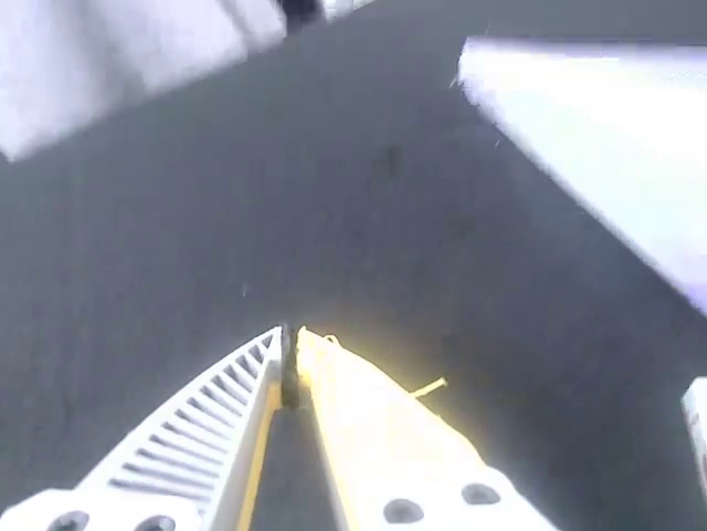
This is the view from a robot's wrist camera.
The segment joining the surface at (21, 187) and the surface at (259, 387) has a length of 40.4 centimetres.
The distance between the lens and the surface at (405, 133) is 32.3 centimetres.
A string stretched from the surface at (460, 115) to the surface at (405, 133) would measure 3.5 centimetres.
